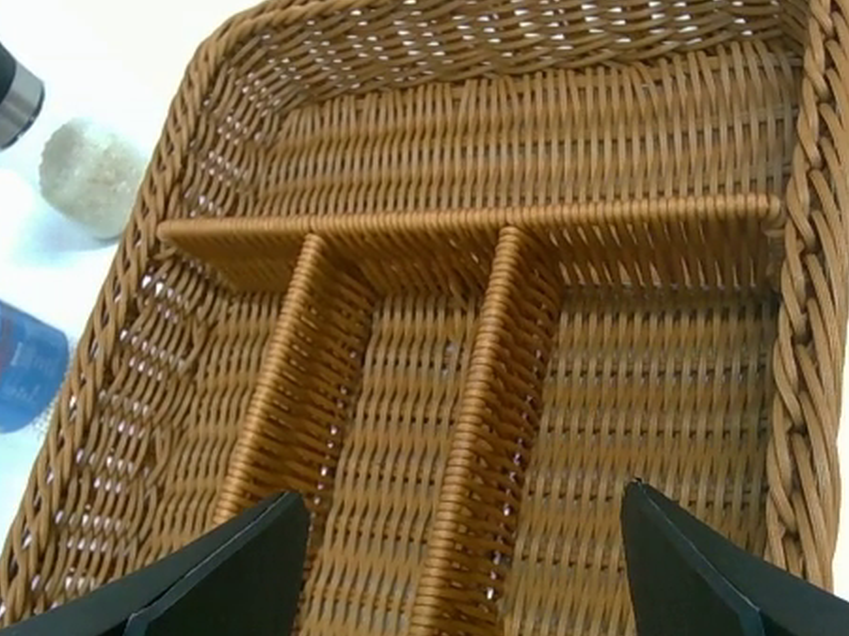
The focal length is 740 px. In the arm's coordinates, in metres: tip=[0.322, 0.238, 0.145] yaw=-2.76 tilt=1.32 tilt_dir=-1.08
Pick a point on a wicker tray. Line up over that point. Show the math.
Wicker tray: pixel (486, 247)
Spot straight below the gripper: (611, 597)
Offset right in the image ≈ -0.025 m
Offset up in the image ≈ 0.118 m
Image right, in the arm's axes = (cos(yaw), sin(yaw)) = (cos(-2.76), sin(-2.76)) = (-0.928, -0.372)
Image up, in the arm's axes = (-sin(yaw), cos(yaw)) = (0.372, -0.928)
Move = offset right · image right + offset up · image up = -0.025 · (-0.928, -0.372) + 0.118 · (0.372, -0.928) = (0.067, -0.100) m
New position = tip + move = (0.322, 0.238) + (0.067, -0.100) = (0.389, 0.138) m
Distance to move = √(0.067² + (-0.100)²) = 0.120 m
Already lined up (within 0.02 m)? 0.120 ≥ 0.02, so no
